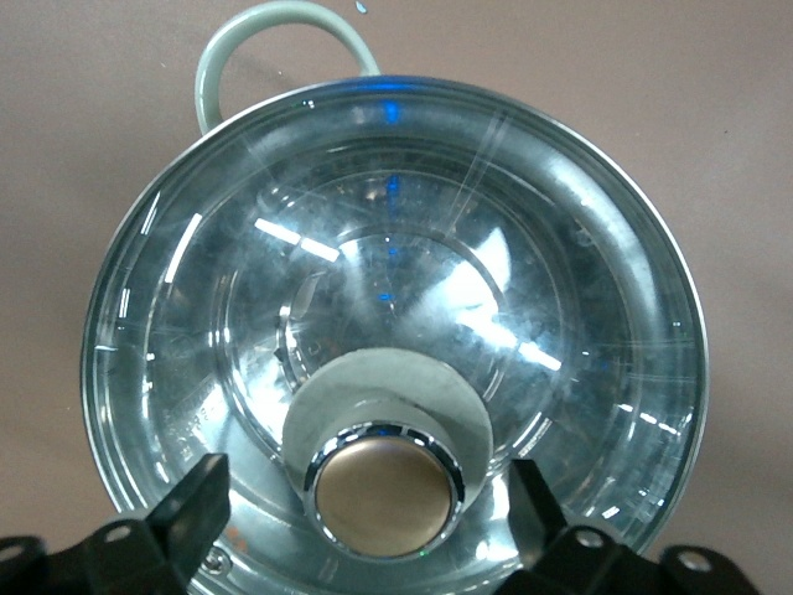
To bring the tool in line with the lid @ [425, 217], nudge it right.
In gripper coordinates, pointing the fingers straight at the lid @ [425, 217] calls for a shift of 20 millimeters right and 94 millimeters up.
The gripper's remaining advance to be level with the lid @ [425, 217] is 37 millimeters.
